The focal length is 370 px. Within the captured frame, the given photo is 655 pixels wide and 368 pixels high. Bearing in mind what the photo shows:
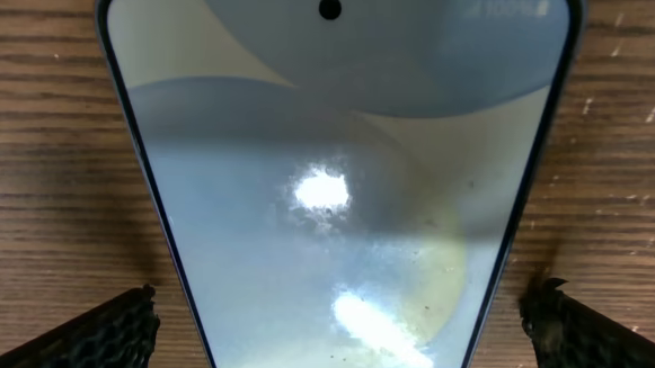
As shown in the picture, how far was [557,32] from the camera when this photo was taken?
6.1cm

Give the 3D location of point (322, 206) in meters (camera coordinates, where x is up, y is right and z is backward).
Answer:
(-0.005, -0.001, -0.083)

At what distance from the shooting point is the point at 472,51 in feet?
0.208

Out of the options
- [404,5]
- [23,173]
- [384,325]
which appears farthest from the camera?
[384,325]

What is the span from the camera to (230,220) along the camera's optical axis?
0.087 metres

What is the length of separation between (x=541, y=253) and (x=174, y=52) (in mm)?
94

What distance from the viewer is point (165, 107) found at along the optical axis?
0.072 metres

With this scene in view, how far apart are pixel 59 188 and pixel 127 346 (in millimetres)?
40

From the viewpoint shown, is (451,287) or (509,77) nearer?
(509,77)

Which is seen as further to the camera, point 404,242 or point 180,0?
point 404,242

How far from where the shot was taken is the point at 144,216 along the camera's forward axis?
9.0 centimetres

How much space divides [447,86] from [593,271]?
0.066 metres

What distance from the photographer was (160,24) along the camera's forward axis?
6.3 centimetres

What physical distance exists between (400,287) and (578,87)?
0.061 m

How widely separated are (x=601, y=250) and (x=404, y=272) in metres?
0.048

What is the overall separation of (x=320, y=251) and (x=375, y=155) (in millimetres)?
30

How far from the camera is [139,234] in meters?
0.093

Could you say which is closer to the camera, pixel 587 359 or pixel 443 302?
pixel 587 359

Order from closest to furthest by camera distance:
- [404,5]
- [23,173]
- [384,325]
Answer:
[404,5] < [23,173] < [384,325]

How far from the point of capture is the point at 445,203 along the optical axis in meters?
0.082

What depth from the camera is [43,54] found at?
69 millimetres

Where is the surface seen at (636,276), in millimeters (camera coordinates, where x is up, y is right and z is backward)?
(-24, 79, -92)

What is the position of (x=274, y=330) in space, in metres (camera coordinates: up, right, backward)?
(-0.043, -0.016, -0.109)
